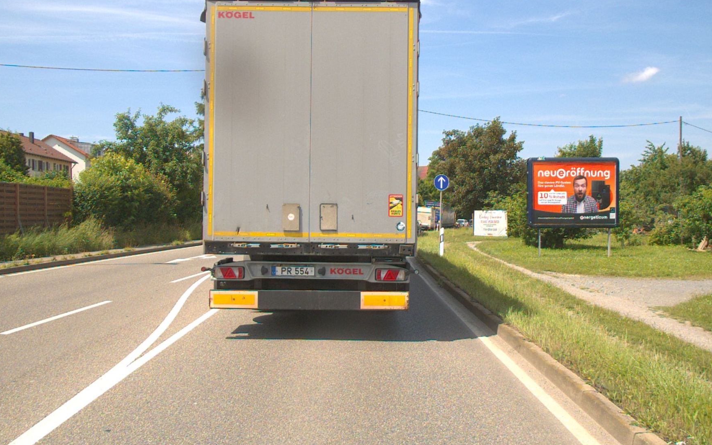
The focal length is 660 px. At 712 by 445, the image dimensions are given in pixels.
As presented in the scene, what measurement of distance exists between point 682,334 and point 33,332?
30.4ft

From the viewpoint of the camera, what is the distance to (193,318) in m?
9.43

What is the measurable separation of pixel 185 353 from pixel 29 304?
4553 millimetres

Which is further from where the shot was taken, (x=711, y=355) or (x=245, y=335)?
(x=711, y=355)

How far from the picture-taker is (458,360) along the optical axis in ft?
22.5

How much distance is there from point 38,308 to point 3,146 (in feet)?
182

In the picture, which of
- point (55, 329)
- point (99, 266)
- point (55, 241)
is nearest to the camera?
point (55, 329)

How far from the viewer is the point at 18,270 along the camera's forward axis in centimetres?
1535

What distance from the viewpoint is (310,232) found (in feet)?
25.7

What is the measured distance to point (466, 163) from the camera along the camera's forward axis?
53.4 m

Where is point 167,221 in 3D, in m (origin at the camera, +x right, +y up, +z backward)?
(-8.98, 0.02, -31.35)

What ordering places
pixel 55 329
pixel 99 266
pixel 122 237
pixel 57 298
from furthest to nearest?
pixel 122 237 > pixel 99 266 > pixel 57 298 > pixel 55 329

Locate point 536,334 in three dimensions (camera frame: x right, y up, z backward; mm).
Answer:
(1997, -1183, -7309)

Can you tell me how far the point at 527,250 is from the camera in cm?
3216

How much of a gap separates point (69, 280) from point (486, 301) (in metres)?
9.15

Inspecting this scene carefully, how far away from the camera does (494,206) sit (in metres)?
47.0

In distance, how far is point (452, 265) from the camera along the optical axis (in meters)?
17.5

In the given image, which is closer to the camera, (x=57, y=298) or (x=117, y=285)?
(x=57, y=298)

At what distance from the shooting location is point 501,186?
50568 mm

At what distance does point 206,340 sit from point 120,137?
1024 inches

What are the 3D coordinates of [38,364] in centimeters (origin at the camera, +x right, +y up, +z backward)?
(-316, -135, -655)

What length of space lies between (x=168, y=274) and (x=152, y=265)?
2.34 metres

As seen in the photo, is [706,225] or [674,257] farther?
[706,225]
